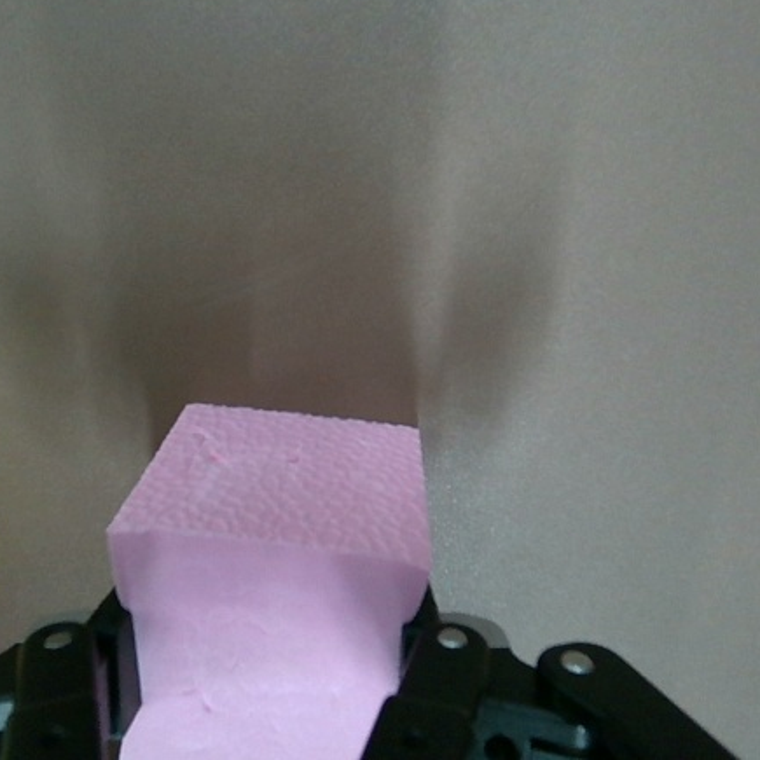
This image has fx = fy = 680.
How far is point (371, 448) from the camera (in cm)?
15.5
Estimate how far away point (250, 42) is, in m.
0.15
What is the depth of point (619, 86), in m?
0.15
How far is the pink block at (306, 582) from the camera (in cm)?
12.3
